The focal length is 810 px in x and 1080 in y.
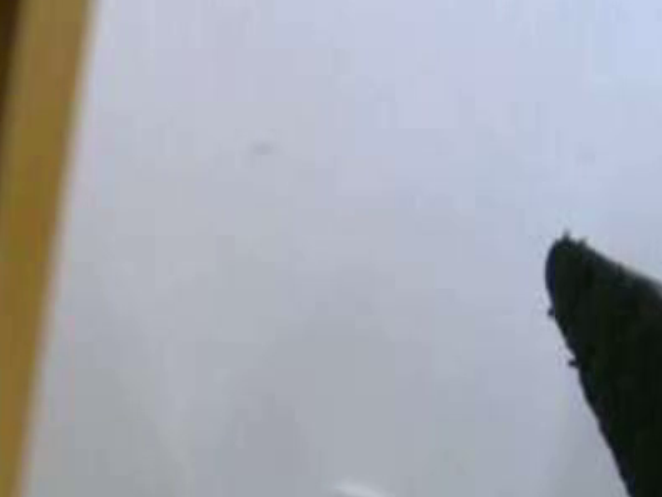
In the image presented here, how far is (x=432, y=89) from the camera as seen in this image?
1.078m

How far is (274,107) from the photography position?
3.261ft

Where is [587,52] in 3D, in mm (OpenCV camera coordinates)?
(328, -194, 1170)

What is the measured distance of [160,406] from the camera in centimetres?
97.4

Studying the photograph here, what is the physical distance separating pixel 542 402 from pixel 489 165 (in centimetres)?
25.9

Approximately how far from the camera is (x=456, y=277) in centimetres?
111.2

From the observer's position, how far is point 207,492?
1.007 m

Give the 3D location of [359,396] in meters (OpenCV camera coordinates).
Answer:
(0.031, 0.143, 1.073)

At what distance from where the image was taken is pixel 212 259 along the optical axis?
3.217ft

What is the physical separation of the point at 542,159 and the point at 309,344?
0.367 m

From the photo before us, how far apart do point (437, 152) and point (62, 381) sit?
1.708 ft

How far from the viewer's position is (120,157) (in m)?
0.928

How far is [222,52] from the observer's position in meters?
0.964

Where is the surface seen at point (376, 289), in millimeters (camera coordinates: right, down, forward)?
(51, 39, 1069)

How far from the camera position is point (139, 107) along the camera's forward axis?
3.054ft
